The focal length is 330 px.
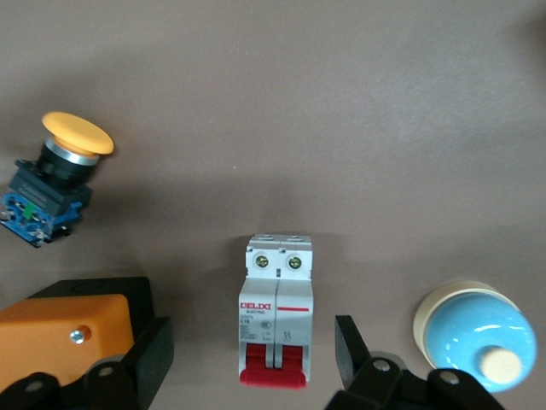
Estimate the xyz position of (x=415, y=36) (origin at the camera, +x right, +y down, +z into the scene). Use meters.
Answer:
(0.083, -0.100, 0.192)

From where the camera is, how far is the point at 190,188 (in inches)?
8.52

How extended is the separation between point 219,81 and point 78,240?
0.477ft

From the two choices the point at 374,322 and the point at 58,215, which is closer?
the point at 58,215

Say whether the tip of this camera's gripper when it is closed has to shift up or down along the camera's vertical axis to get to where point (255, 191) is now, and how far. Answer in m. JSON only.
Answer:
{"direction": "up", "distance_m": 0.069}

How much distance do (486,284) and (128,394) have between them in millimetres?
216

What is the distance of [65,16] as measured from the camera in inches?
8.07

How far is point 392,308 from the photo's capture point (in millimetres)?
219

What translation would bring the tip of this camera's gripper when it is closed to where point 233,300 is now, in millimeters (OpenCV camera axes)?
(-18, 5, 62)

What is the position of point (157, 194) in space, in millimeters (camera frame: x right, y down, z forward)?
(-78, -8, 219)

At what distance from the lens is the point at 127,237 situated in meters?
0.23

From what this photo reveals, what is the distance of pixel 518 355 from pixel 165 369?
0.18 metres

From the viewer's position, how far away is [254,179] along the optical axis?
0.697 feet

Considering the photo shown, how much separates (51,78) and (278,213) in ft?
0.56

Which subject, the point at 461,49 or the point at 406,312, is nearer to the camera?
the point at 461,49

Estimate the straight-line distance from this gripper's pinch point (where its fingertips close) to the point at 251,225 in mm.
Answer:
71

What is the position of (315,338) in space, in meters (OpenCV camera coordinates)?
(0.028, 0.091, 0.226)

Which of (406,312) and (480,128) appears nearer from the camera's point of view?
(480,128)

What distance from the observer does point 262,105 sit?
205 millimetres

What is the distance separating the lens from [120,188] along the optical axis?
0.721 feet

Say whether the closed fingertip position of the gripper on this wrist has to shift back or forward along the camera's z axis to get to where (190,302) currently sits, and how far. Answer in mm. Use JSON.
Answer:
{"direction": "forward", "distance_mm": 65}

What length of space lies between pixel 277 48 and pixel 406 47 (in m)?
0.08

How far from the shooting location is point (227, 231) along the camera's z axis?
0.22 metres

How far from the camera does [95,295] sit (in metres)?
0.20

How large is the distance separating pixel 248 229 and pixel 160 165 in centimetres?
7.1
